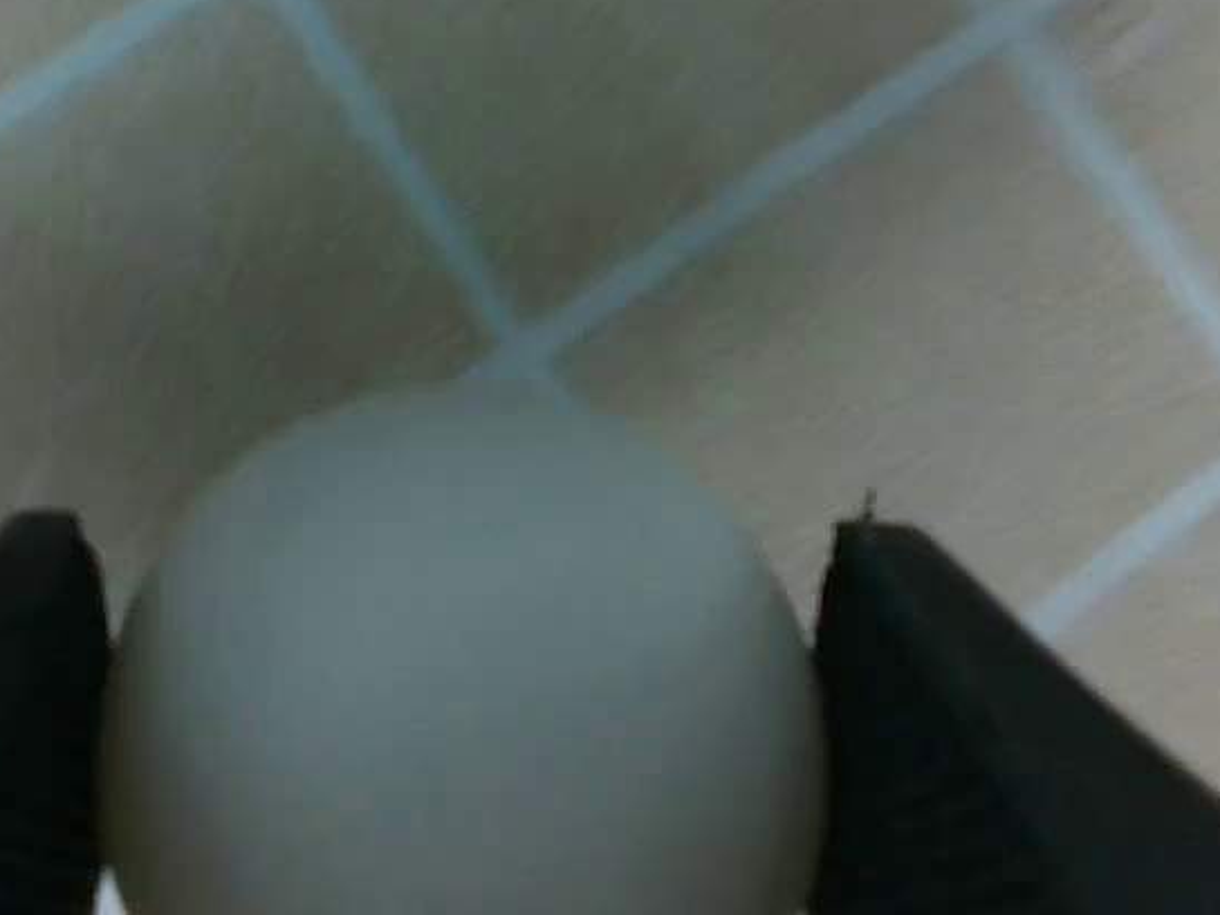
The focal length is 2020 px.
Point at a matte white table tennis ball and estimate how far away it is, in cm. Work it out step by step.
Pixel: (465, 725)
Endpoints: (115, 671), (810, 671)
Size in pixels = 810 - 115 = 695 px
Physical size ≈ 3.7 cm
Depth = focal length * physical size / size in pixels = 2020 * 3.7 / 695 = 10.8 cm
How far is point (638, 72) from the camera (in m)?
0.164
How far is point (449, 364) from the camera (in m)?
0.158
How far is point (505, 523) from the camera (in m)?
0.105
